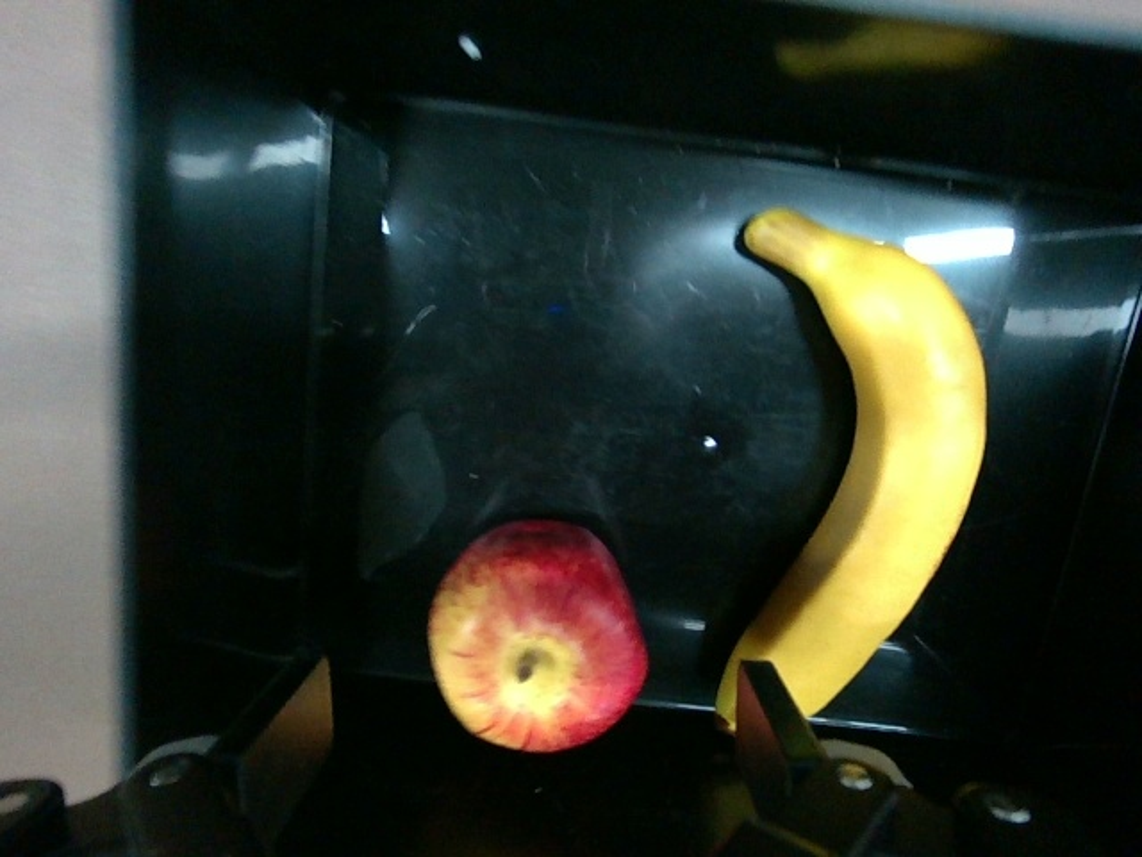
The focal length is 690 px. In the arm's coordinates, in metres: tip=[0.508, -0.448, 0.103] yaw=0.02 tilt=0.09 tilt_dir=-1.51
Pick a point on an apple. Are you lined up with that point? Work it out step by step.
Apple: pixel (537, 650)
Going straight down, the gripper lands at: (541, 621)
Gap right in the picture ≈ -0.001 m
Gap up in the picture ≈ -0.009 m
Picture right, in the arm's axes = (cos(yaw), sin(yaw)) = (cos(0.02), sin(0.02)) = (1.000, 0.020)
Picture up, in the arm's axes = (-sin(yaw), cos(yaw)) = (-0.020, 1.000)
Move = gap right × picture right + gap up × picture up = -0.001 × (1.000, 0.020) + (-0.009) × (-0.020, 1.000) = (-0.001, -0.009) m
Goal = tip + move = (0.508, -0.448) + (-0.001, -0.009) = (0.507, -0.457) m
Length of the move = √((-0.001)² + (-0.009)²) = 0.009 m
Lined up (within 0.02 m)? 0.009 < 0.02, so yes
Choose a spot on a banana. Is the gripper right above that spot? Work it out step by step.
Banana: pixel (875, 552)
Going straight down, the gripper lands at: (541, 621)
Gap right in the picture ≈ 0.109 m
Gap up in the picture ≈ 0.011 m
Picture right, in the arm's axes = (cos(yaw), sin(yaw)) = (cos(0.02), sin(0.02)) = (1.000, 0.020)
Picture up, in the arm's axes = (-sin(yaw), cos(yaw)) = (-0.020, 1.000)
Move = gap right × picture right + gap up × picture up = 0.109 × (1.000, 0.020) + 0.011 × (-0.020, 1.000) = (0.109, 0.013) m
Goal = tip + move = (0.508, -0.448) + (0.109, 0.013) = (0.617, -0.435) m
Length of the move = √(0.109² + 0.013²) = 0.110 m
Lined up (within 0.02 m)? 0.110 ≥ 0.02, so no
